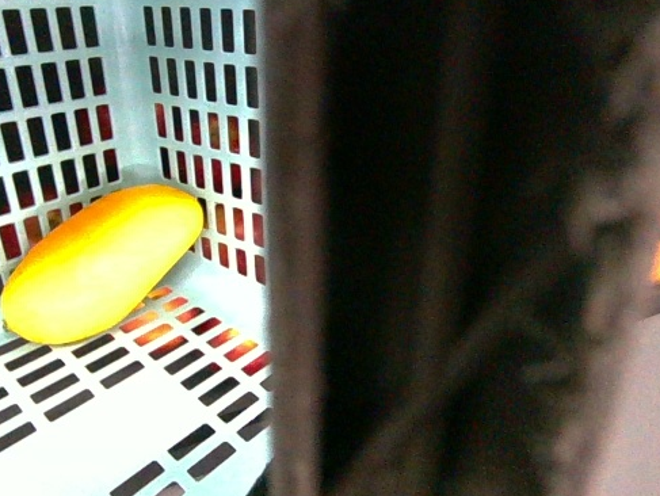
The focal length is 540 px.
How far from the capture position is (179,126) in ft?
0.98

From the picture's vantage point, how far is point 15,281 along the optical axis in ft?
0.82

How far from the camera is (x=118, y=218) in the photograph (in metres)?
0.29

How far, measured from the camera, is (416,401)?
0.08 m

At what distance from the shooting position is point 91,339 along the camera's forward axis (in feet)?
0.93

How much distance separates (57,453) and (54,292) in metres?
0.07

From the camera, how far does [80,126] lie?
29.6 cm

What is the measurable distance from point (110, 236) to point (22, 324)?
60 mm

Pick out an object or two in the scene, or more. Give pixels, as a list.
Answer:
- blurred handle (458, 235)

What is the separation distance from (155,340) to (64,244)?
75 mm

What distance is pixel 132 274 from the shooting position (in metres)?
0.28

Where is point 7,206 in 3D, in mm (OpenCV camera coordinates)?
(-172, -22, 280)

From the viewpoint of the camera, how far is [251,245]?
30.4 centimetres

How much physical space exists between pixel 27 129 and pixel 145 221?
0.253ft

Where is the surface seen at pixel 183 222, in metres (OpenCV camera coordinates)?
(-0.084, -0.015, 0.309)
